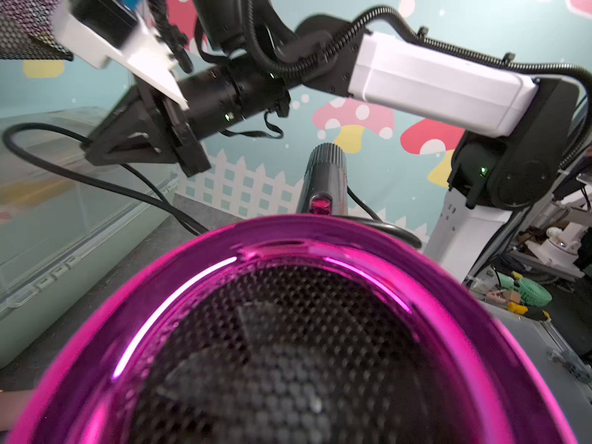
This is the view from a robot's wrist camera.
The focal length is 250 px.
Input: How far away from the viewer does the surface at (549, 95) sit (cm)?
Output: About 23.2 centimeters.
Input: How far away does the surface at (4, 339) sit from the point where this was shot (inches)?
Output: Looks like 11.6 inches.
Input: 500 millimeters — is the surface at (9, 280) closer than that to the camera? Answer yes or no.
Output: Yes
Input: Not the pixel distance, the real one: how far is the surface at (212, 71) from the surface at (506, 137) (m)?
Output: Estimated: 0.312 meters.
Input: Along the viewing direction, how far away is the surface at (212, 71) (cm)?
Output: Close to 23.4 centimeters.
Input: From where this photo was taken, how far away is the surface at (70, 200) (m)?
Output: 0.334 meters or so.
